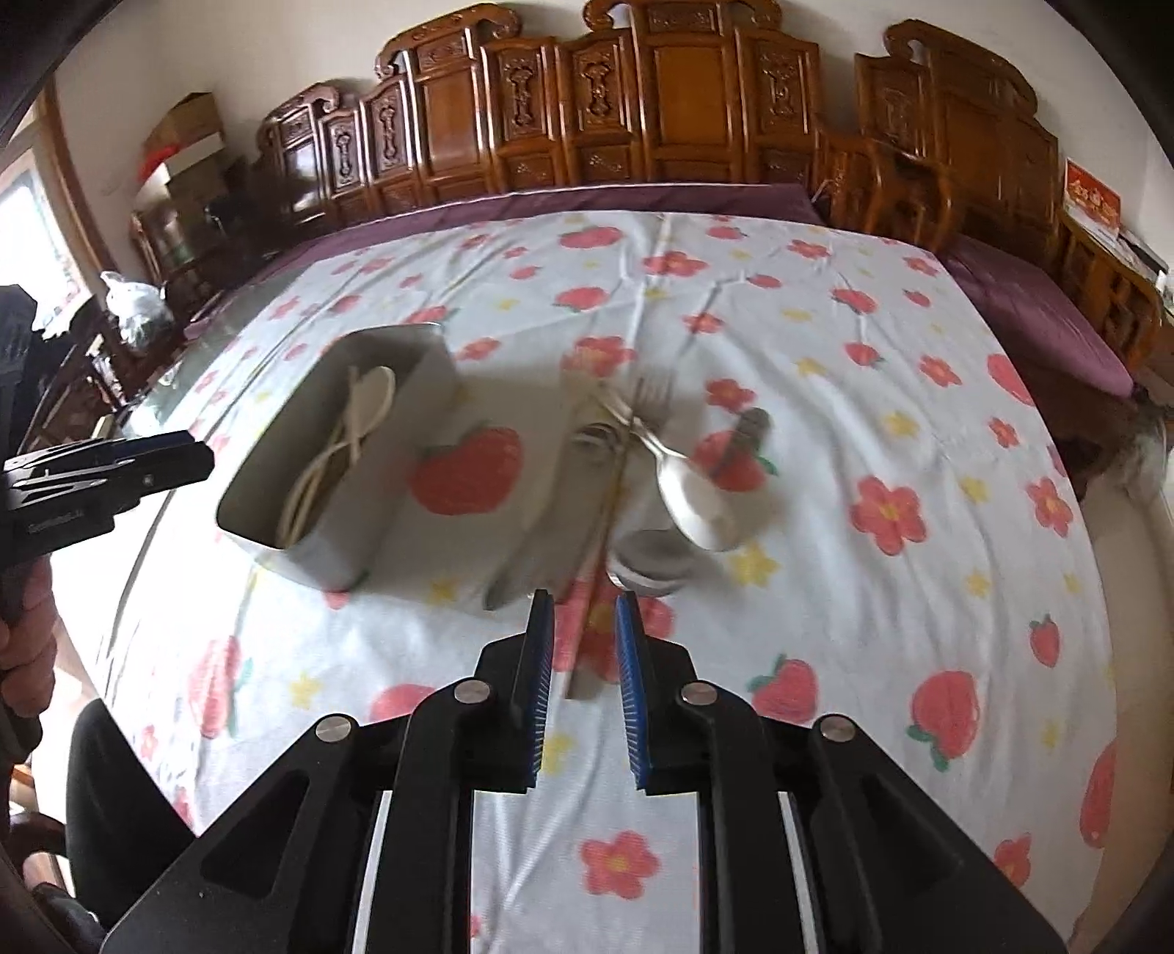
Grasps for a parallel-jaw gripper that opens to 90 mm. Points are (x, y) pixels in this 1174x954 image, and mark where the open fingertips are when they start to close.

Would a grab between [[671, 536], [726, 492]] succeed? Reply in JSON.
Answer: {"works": true}

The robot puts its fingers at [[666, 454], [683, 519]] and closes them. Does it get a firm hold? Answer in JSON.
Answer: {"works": false, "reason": "too_narrow"}

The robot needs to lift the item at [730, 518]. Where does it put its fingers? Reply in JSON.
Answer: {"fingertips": [[643, 511], [710, 468]]}

